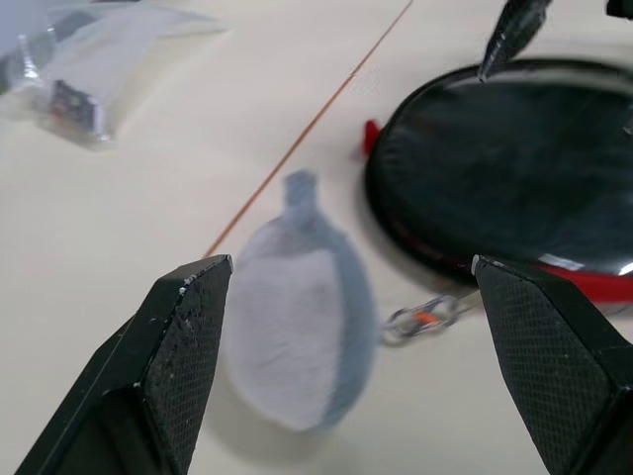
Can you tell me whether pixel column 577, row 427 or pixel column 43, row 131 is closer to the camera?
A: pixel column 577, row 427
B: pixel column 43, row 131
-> A
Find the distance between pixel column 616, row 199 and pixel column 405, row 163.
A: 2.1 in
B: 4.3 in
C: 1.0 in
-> B
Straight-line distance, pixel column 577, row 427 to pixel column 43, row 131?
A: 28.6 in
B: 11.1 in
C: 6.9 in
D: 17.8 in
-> D
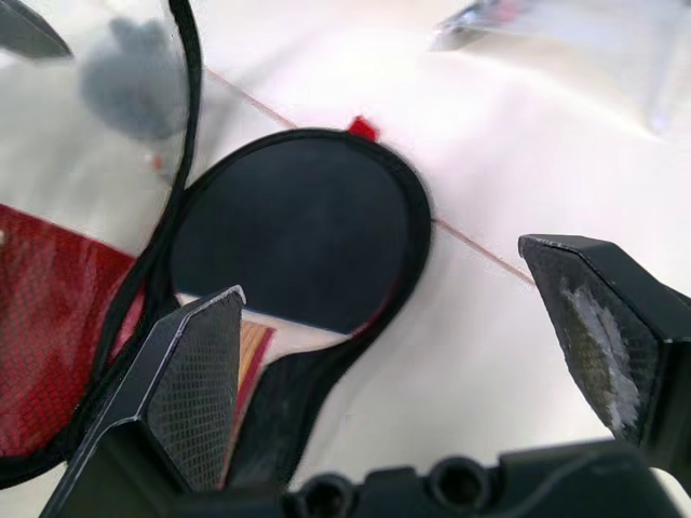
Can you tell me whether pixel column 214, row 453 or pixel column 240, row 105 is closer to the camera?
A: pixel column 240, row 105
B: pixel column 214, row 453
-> B
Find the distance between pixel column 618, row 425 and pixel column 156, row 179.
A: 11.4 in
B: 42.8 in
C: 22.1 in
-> A
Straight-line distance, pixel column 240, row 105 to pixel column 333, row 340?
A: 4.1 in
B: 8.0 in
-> B
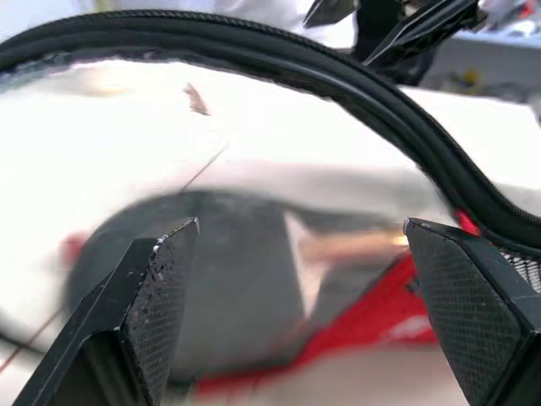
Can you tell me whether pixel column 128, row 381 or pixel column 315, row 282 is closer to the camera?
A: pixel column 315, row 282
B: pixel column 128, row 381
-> B
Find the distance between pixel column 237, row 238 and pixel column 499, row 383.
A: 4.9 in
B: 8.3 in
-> B
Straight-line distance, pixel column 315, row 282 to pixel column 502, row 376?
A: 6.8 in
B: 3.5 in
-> A
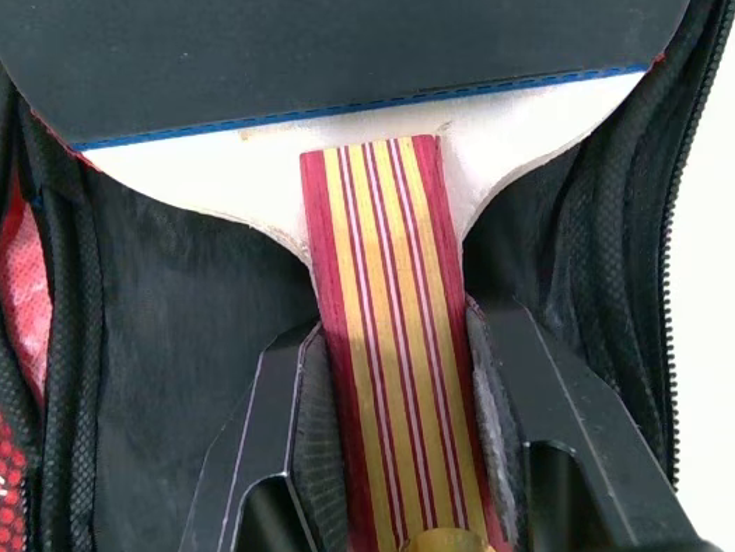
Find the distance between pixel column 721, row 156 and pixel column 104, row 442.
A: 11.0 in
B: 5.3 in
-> B
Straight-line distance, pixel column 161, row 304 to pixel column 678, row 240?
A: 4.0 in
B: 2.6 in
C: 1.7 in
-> A
